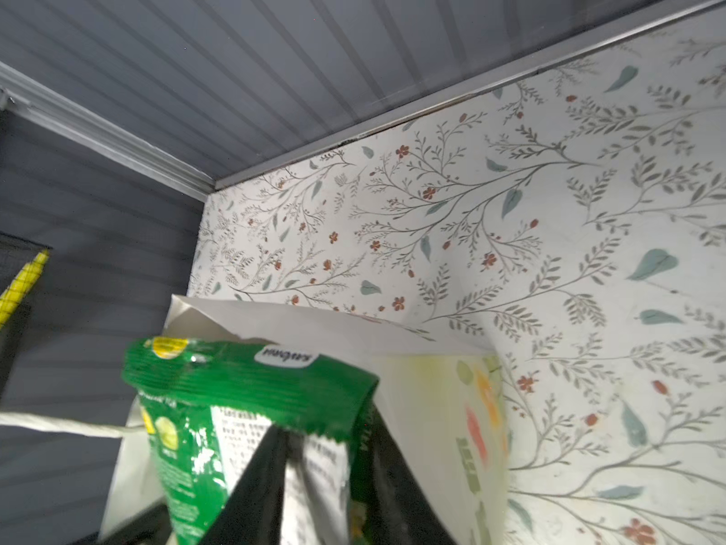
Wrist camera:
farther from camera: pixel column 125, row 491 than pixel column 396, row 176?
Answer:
no
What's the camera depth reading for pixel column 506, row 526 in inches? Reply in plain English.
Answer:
11.1 inches, roughly.
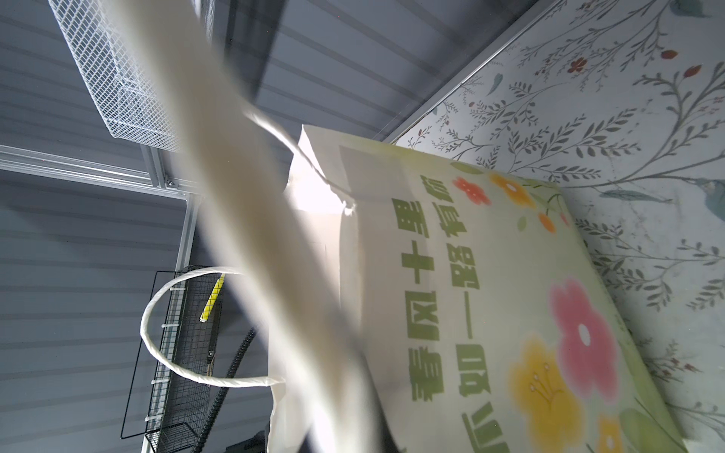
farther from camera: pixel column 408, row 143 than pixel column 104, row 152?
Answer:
no
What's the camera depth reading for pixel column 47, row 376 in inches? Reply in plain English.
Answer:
22.1 inches, roughly.
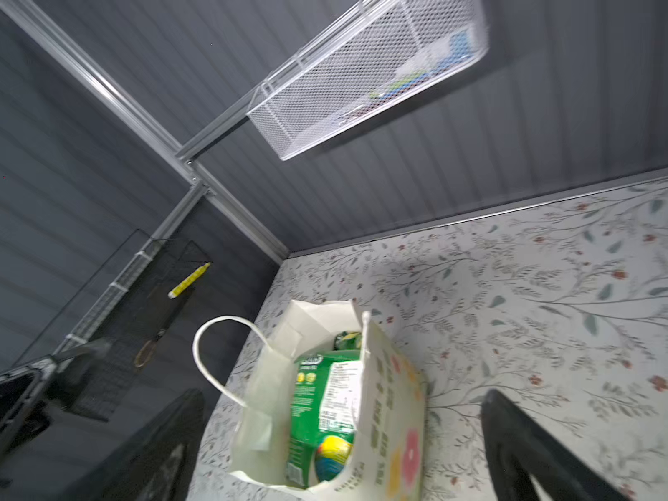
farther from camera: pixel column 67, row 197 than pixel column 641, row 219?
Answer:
yes
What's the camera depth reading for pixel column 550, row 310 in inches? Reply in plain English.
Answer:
17.6 inches, roughly.
